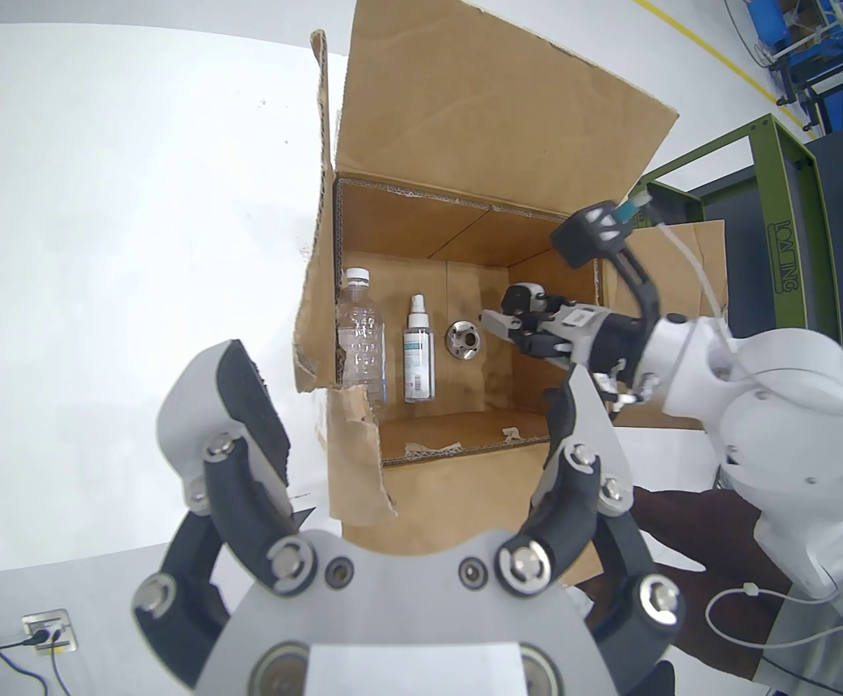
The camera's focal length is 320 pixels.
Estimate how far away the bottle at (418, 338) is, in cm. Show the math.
Physical size ≈ 13.8 cm
Endpoints: (417, 294), (420, 400)
Apparent size = √((420 − 417)² + (400 − 294)²) = 106 px
Distance = focal length × physical size / apparent size = 320 × 13.8 / 106 = 41.7 cm
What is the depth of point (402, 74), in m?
0.202
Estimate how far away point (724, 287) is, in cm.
36.1
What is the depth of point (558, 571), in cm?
6.2
